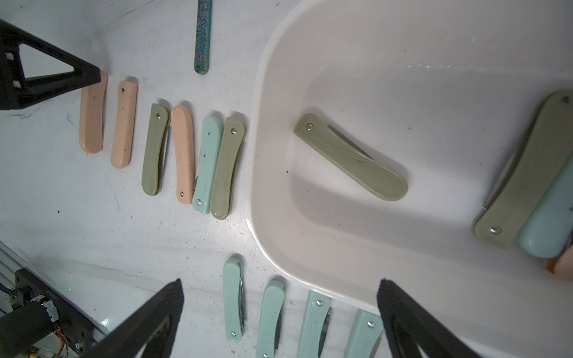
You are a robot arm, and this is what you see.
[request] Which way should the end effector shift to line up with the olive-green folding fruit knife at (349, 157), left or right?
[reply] Right.
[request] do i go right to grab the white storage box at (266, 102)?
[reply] No.
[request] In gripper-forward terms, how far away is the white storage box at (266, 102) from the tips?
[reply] 78 mm.
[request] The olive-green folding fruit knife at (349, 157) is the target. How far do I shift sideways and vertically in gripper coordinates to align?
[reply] 58 mm right, 27 mm up.
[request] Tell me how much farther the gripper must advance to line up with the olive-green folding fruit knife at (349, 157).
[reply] 97 mm.
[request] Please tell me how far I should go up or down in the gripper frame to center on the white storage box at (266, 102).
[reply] 71 mm up.
